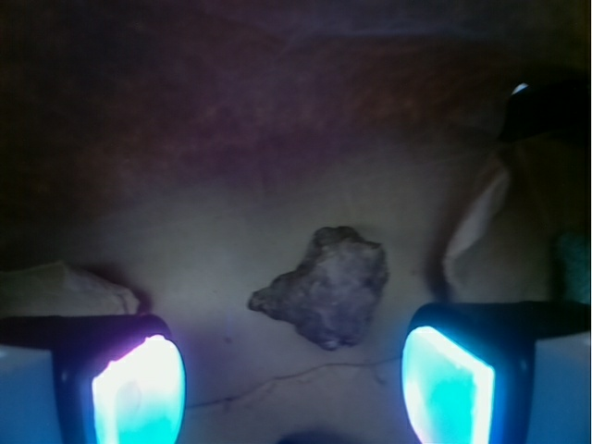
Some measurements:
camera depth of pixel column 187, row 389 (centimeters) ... 9.7
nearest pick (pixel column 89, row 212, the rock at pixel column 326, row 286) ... rock at pixel column 326, row 286
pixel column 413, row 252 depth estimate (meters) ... 0.106
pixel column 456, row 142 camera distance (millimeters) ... 111
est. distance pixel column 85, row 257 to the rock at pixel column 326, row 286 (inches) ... 3.4
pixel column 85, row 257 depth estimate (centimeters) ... 10.6
